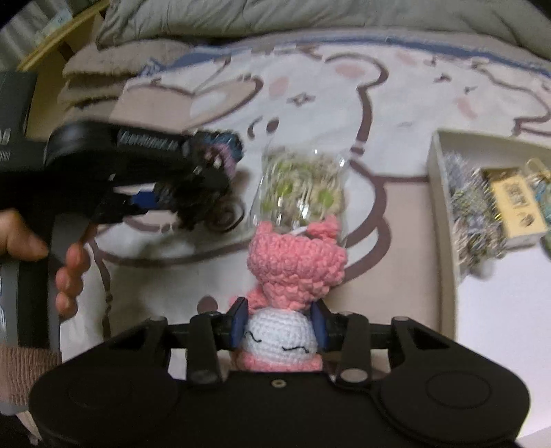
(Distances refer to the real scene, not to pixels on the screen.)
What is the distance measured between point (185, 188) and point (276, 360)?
0.132m

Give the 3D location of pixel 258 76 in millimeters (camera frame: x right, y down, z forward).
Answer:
(-36, -251, 339)

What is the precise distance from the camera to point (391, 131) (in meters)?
0.245

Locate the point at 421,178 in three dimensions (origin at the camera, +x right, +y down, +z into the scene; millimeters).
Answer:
(135, -58, 216)

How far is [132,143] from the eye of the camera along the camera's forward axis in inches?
4.13

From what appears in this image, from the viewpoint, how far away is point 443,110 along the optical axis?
0.241 metres

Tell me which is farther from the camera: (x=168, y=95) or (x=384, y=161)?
(x=168, y=95)

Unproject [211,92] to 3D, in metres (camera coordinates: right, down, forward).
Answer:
(-0.116, -0.242, 0.362)

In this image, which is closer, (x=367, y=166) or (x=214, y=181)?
(x=214, y=181)

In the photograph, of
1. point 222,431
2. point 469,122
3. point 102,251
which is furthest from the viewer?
point 102,251

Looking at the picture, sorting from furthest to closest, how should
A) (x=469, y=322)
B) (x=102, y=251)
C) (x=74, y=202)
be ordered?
(x=102, y=251)
(x=469, y=322)
(x=74, y=202)

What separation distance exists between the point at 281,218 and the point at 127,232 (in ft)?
0.699

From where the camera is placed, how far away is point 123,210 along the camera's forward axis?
0.189 metres

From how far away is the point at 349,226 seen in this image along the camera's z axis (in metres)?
0.212

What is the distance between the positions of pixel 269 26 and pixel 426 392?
0.664 meters

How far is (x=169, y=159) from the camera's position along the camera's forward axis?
0.408ft

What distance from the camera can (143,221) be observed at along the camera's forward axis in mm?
281

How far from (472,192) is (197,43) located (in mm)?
696

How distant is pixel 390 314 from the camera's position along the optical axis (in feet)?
0.573

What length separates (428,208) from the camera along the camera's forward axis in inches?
7.97

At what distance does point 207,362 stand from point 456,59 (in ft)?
1.682

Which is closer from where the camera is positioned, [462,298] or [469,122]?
[462,298]

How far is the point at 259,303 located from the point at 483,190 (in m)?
0.198
